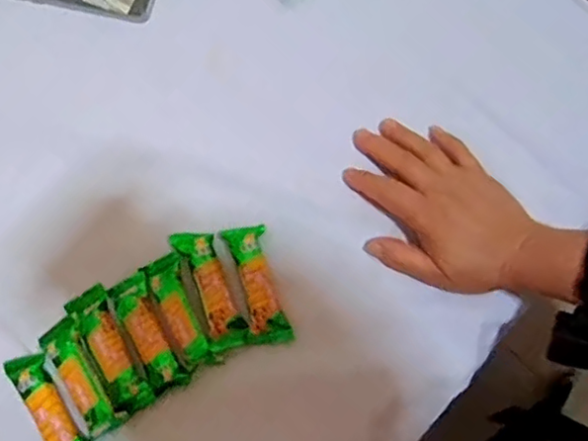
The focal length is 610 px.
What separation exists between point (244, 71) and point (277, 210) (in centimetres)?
12.9

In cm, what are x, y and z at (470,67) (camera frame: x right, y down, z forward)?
(15.1, -13.0, 52.8)

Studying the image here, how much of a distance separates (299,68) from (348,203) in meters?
0.128

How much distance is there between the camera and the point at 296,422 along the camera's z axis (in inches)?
17.06

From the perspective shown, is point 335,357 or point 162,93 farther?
point 162,93

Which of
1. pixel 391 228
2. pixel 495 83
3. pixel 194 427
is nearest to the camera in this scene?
pixel 194 427

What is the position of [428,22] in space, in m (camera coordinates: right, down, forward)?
(0.116, -0.172, 0.536)

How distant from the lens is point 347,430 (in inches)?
17.13

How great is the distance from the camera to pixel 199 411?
0.423 meters

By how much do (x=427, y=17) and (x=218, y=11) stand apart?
0.181 m

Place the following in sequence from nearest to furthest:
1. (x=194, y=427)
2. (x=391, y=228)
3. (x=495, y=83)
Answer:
(x=194, y=427) < (x=391, y=228) < (x=495, y=83)

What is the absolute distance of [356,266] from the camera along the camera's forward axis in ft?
1.564

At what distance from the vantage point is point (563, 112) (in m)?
0.525

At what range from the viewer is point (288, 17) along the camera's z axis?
1.745 feet

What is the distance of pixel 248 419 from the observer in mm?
428

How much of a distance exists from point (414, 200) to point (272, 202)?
113 mm

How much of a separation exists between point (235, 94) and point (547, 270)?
28.4 centimetres

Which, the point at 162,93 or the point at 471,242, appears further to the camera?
the point at 162,93

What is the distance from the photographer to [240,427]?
1.394ft

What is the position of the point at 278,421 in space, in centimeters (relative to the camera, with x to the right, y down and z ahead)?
(-1.1, 14.4, 43.2)

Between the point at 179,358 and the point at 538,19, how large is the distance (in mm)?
417

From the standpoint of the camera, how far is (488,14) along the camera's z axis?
0.541 metres
